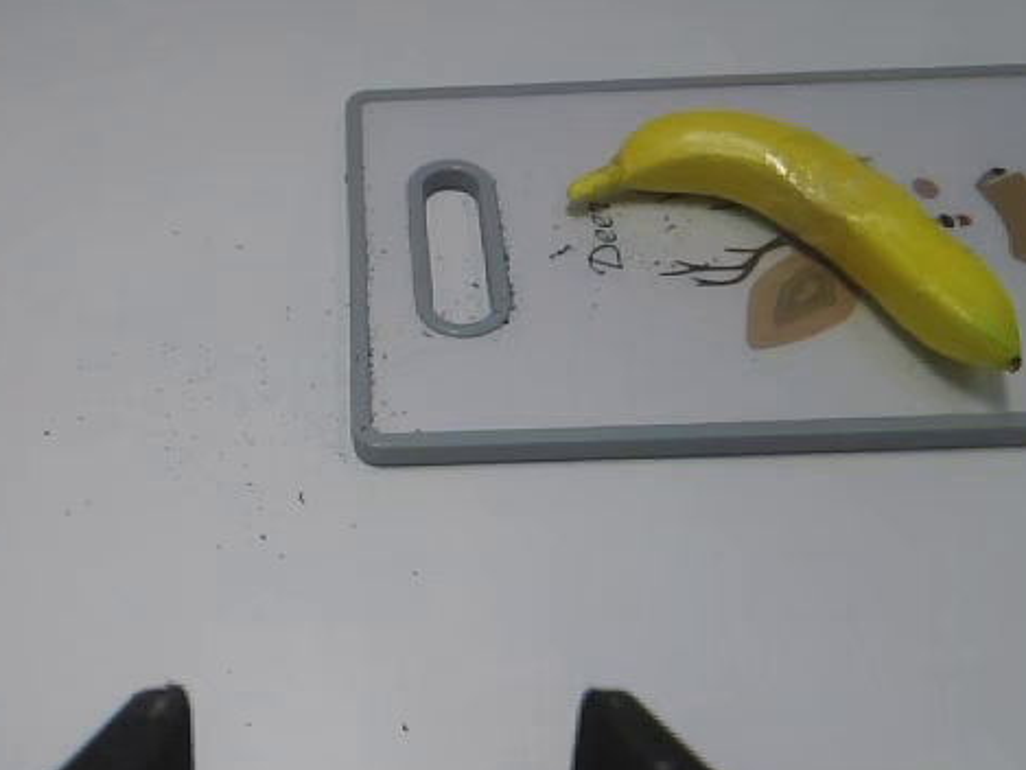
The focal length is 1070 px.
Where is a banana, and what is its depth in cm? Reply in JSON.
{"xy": [762, 165], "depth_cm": 44.9}
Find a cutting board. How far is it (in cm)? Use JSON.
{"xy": [650, 324], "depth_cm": 43.9}
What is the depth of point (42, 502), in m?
0.412
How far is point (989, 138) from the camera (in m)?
0.491
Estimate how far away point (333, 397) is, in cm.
43.3
